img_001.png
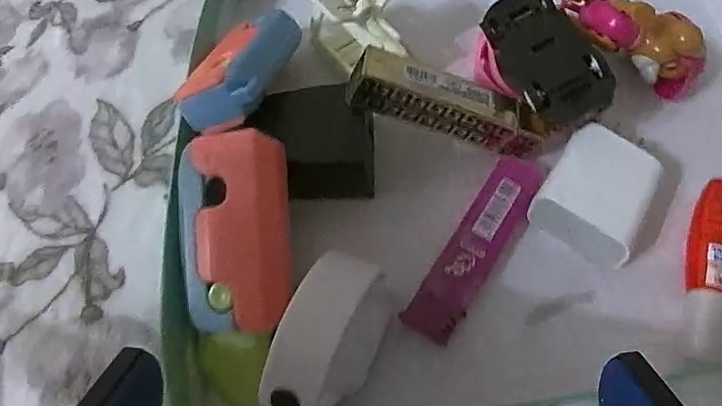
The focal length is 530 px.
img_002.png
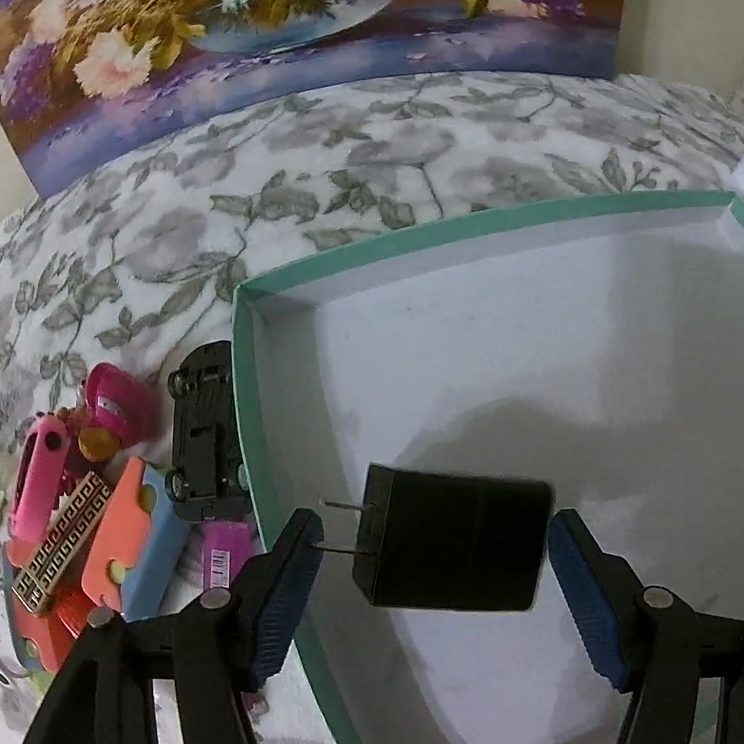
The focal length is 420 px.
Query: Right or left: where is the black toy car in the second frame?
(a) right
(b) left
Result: (b)
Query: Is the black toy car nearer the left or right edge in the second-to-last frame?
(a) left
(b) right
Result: (b)
